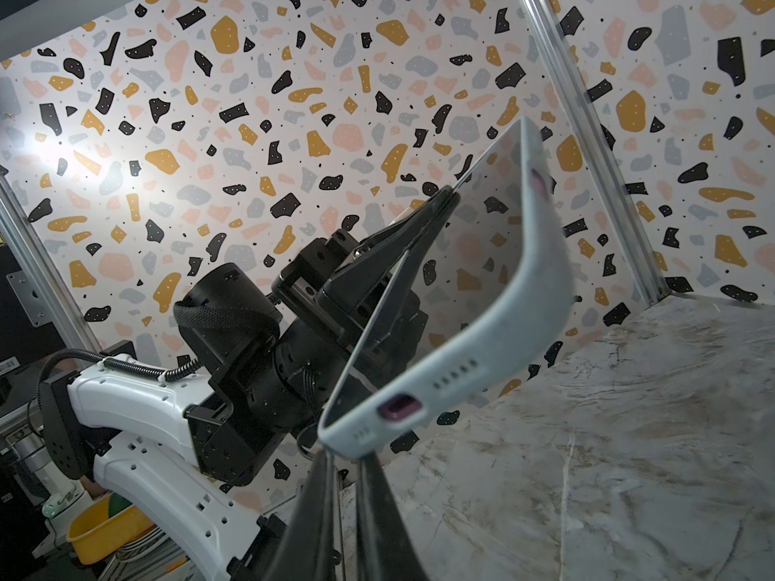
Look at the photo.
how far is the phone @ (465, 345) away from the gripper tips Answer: 56 millimetres
